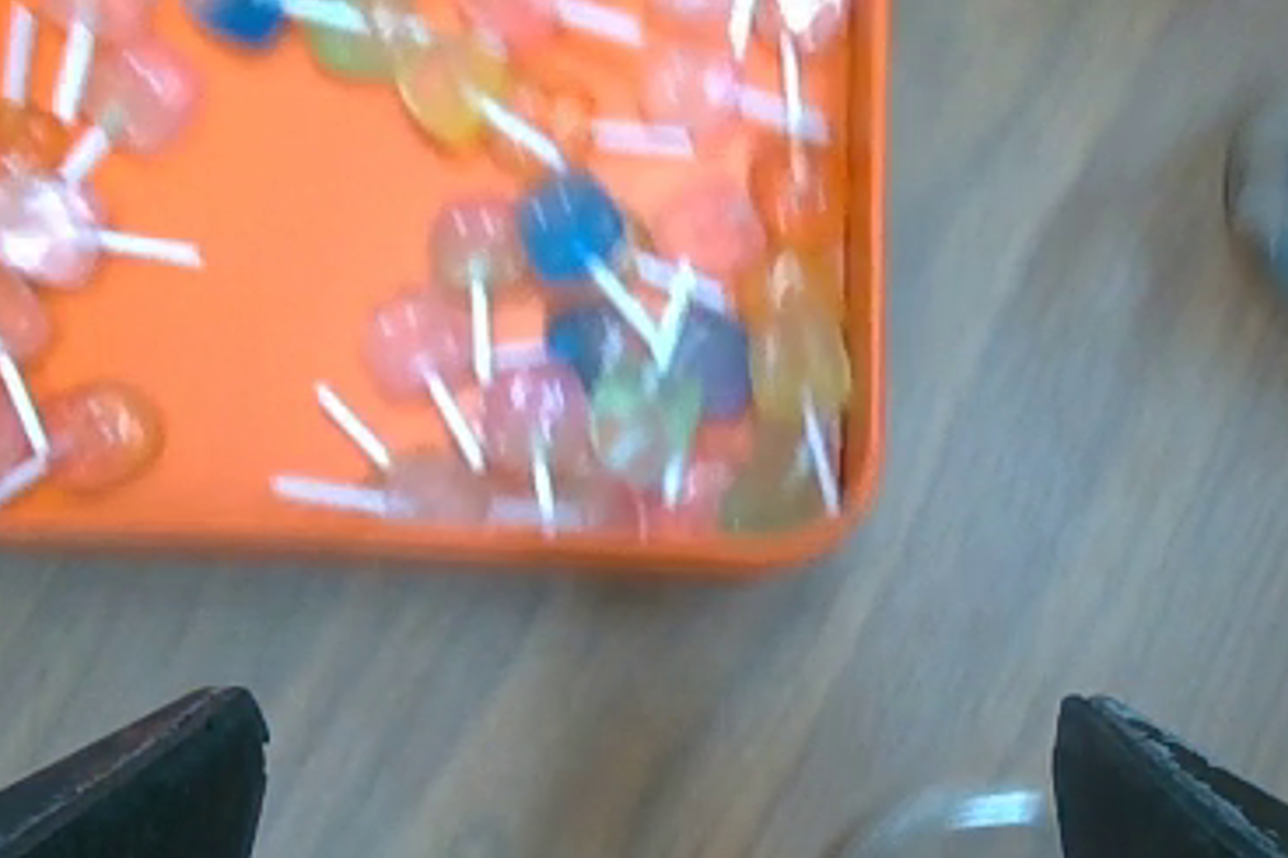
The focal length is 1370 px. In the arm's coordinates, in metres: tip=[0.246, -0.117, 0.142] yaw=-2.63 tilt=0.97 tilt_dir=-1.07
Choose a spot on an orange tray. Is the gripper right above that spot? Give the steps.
Orange tray: pixel (302, 176)
Spot straight below the gripper: (677, 702)
Error right in the picture ≈ -0.078 m
Error up in the picture ≈ 0.107 m
Picture right, in the arm's axes = (cos(yaw), sin(yaw)) = (cos(-2.63), sin(-2.63)) = (-0.872, -0.490)
Picture up, in the arm's axes = (-sin(yaw), cos(yaw)) = (0.490, -0.872)
Move = error right * picture right + error up * picture up = -0.078 * (-0.872, -0.490) + 0.107 * (0.490, -0.872) = (0.120, -0.055) m
New position = tip + move = (0.246, -0.117) + (0.120, -0.055) = (0.366, -0.172) m
Distance to move = sqrt(0.120^2 + (-0.055)^2) = 0.132 m
Lined up (within 0.02 m)? 0.132 >= 0.02, so no
